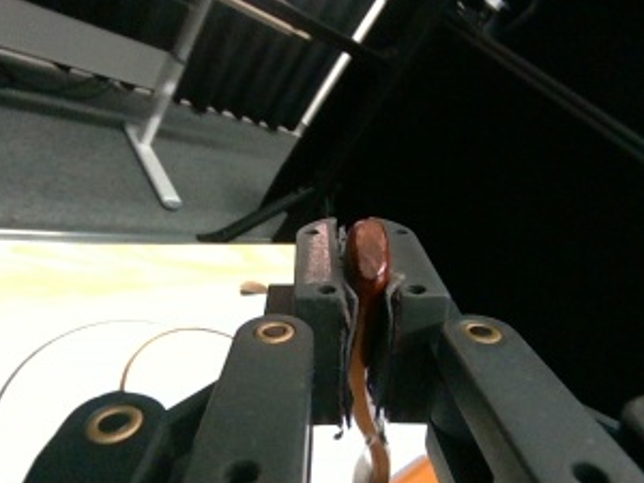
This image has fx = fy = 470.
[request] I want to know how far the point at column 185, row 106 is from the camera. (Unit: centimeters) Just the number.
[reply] 241.6
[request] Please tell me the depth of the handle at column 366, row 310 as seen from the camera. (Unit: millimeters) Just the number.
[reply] 87
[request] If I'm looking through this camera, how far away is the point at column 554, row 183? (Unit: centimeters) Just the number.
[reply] 121.5
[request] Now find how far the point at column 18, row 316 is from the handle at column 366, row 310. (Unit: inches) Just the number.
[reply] 13.6
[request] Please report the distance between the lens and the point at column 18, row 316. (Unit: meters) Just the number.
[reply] 0.337
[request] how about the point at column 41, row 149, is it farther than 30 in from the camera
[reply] Yes.
